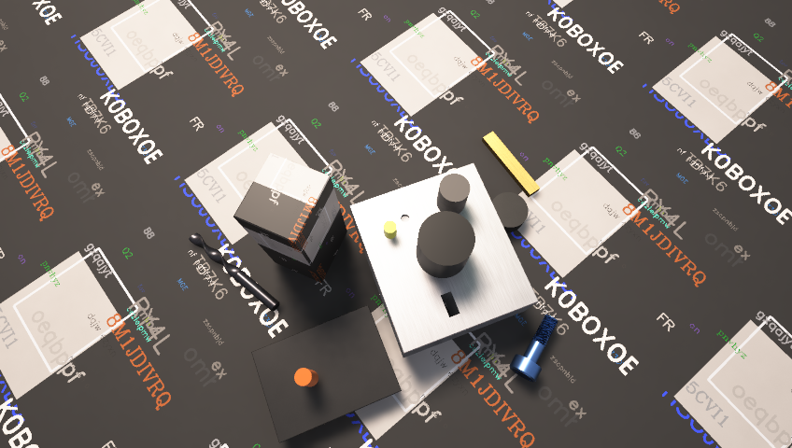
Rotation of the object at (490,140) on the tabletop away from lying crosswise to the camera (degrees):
56°
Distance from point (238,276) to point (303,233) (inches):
5.0 inches
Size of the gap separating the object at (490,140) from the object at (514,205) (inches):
0.5 inches
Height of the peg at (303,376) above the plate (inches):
1.3 inches
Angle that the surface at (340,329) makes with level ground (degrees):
0°
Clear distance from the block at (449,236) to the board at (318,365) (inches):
0.4 inches
